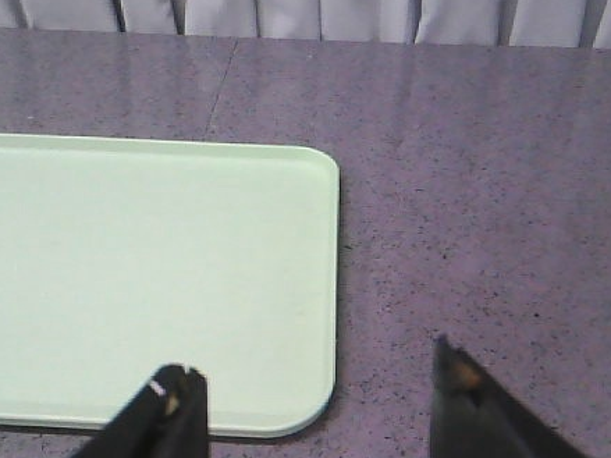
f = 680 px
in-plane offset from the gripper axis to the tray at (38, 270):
left by 17.0 cm, then down by 10.9 cm
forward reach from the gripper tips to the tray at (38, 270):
29.3 cm
